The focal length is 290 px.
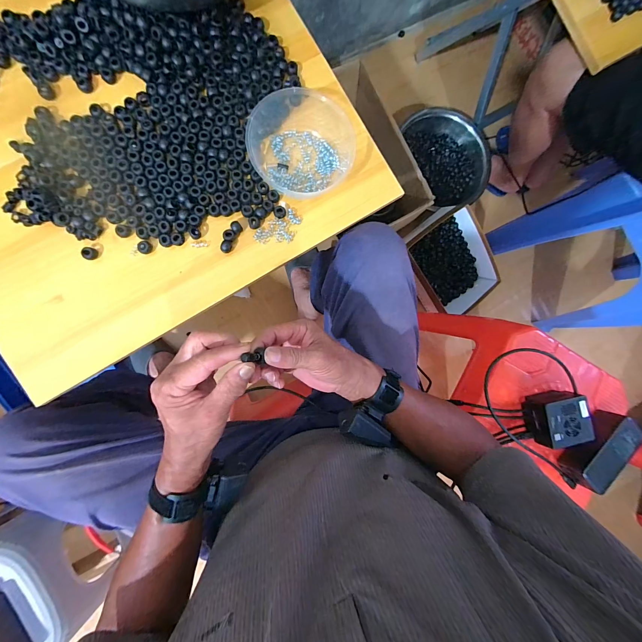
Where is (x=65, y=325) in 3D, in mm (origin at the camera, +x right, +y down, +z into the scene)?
(-334, 6, 377)

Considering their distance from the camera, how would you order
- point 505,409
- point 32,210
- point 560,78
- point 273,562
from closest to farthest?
point 273,562, point 32,210, point 505,409, point 560,78

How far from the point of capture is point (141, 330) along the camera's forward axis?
0.392 m

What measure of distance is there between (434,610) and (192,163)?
51.6 cm

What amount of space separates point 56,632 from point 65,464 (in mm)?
443

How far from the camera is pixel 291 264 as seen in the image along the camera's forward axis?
84.4cm

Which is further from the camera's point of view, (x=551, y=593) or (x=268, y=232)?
(x=268, y=232)

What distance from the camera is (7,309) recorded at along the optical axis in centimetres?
36.5

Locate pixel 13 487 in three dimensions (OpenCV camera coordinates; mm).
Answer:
(-368, 199, 344)

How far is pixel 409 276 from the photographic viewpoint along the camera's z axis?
0.428m

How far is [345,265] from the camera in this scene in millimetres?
430

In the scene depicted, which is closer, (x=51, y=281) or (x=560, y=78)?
(x=51, y=281)

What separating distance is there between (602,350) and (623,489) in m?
0.517

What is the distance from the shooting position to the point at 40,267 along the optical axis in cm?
37.2

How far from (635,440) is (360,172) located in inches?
23.47

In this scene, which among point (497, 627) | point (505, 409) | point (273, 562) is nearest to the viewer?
point (497, 627)

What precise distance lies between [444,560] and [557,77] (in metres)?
0.834

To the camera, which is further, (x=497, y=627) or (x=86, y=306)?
(x=86, y=306)

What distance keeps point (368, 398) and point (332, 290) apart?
0.182 metres

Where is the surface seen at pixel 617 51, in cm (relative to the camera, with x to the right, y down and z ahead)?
(50.3, -45.7, 48.9)

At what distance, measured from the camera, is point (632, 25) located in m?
0.483

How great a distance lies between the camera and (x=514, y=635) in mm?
171

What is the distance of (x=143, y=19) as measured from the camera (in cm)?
36.5
